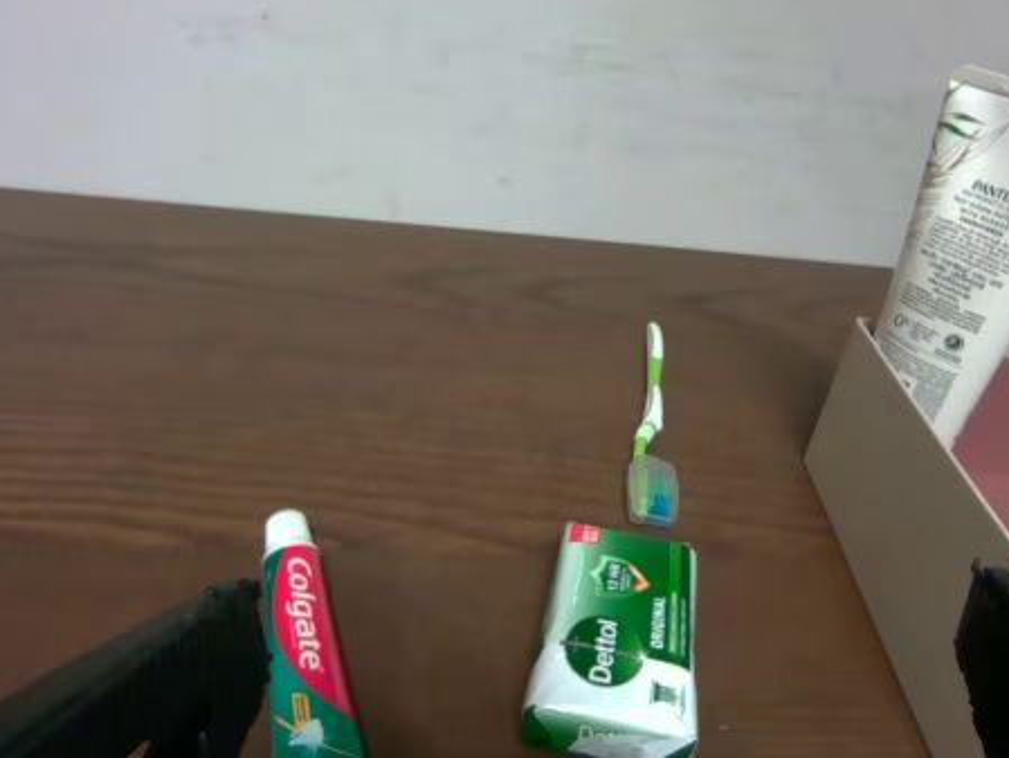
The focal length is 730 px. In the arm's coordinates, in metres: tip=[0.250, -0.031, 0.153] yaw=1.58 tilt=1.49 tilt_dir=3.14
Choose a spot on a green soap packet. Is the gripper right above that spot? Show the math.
Green soap packet: at (610, 702)
Where the gripper would land: below the image
Gap right in the image: about 0.028 m
Gap up in the image: about 0.080 m
Image right, in the arm's axes = (cos(yaw), sin(yaw)) = (cos(1.58), sin(1.58)) = (-0.009, 1.000)
Image up, in the arm's axes = (-sin(yaw), cos(yaw)) = (-1.000, -0.009)
Move = gap right * image right + gap up * image up = 0.028 * (-0.009, 1.000) + 0.080 * (-1.000, -0.009) = (-0.080, 0.027) m
New position = tip + move = (0.250, -0.031) + (-0.080, 0.027) = (0.170, -0.004) m
Length of the move = sqrt((-0.080)^2 + 0.027^2) = 0.084 m
Lined up (within 0.02 m)? 0.084 >= 0.02, so no
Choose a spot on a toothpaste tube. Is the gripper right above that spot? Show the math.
Toothpaste tube: at (311, 698)
Where the gripper would land: below the image
Gap right in the image: about -0.068 m
Gap up in the image: about 0.079 m
Image right, in the arm's axes = (cos(yaw), sin(yaw)) = (cos(1.58), sin(1.58)) = (-0.009, 1.000)
Image up, in the arm's axes = (-sin(yaw), cos(yaw)) = (-1.000, -0.009)
Move = gap right * image right + gap up * image up = -0.068 * (-0.009, 1.000) + 0.079 * (-1.000, -0.009) = (-0.078, -0.069) m
New position = tip + move = (0.250, -0.031) + (-0.078, -0.069) = (0.172, -0.100) m
Length of the move = sqrt((-0.078)^2 + (-0.069)^2) = 0.104 m
Lined up (within 0.02 m)? 0.104 >= 0.02, so no
